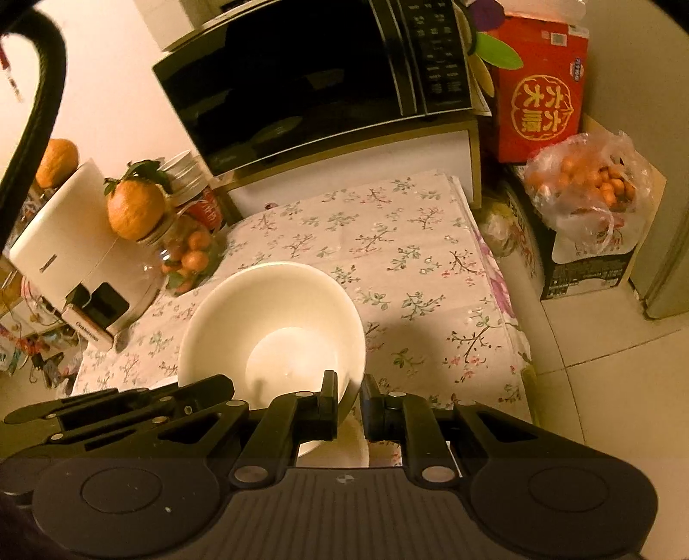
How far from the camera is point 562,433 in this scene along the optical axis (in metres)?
0.47

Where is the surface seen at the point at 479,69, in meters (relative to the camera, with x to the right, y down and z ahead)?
(0.211, -0.373, 0.376)

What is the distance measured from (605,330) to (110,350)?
1.04 metres

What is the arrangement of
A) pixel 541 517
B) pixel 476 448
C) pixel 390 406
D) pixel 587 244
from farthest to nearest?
1. pixel 587 244
2. pixel 390 406
3. pixel 476 448
4. pixel 541 517

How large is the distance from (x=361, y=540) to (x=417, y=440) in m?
0.03

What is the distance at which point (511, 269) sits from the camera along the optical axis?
708 mm

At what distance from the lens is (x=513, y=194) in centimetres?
63.7

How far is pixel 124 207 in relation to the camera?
0.37 meters

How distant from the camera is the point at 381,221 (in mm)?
474

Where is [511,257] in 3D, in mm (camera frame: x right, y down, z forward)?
(418, -117, 728)

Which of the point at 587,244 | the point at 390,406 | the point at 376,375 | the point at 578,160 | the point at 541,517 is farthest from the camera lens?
the point at 578,160

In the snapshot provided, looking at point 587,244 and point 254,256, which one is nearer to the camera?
point 587,244

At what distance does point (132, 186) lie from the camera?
1.225 feet

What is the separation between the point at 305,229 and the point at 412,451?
48.0 centimetres

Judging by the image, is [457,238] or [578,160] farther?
[578,160]

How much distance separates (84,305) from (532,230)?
2.919 ft

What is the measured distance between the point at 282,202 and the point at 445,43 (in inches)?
16.32

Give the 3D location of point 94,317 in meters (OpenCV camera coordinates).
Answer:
(-0.466, 0.025, 0.453)

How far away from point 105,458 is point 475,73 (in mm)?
581

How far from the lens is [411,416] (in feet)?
0.27

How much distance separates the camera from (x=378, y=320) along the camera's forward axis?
365mm

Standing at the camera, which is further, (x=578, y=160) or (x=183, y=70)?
(x=578, y=160)

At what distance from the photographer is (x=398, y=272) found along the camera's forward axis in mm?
402
